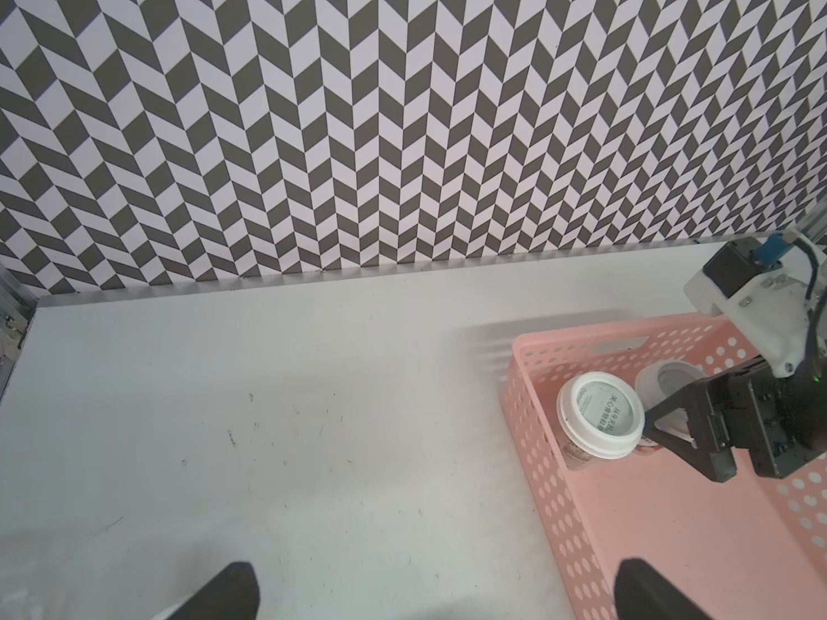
With x increasing rightward, is the step dx from the lid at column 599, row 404 to the image centre positive?

no

If an object at the centre and the lid were listed from right to left, would the lid be listed before or after the centre object?

before

